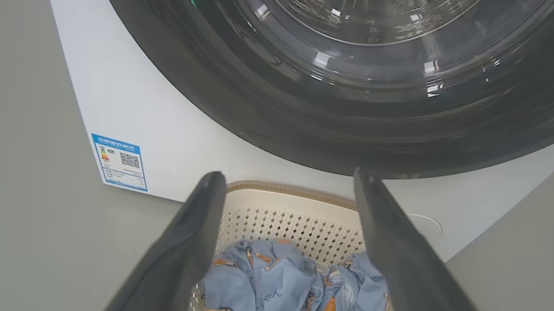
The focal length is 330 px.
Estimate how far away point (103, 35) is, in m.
0.324
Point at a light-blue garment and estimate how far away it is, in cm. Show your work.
Location: (262, 281)
Opposite edges: (205, 302), (319, 302)
Size in the image = 319 - 205 = 114 px
Physical size ≈ 13.7 cm
Depth = focal length · physical size / size in the image = 330 · 13.7 / 114 = 39.7 cm
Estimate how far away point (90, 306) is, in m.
0.394
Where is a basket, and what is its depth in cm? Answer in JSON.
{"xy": [271, 211], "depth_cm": 45.3}
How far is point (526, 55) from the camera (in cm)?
27.4
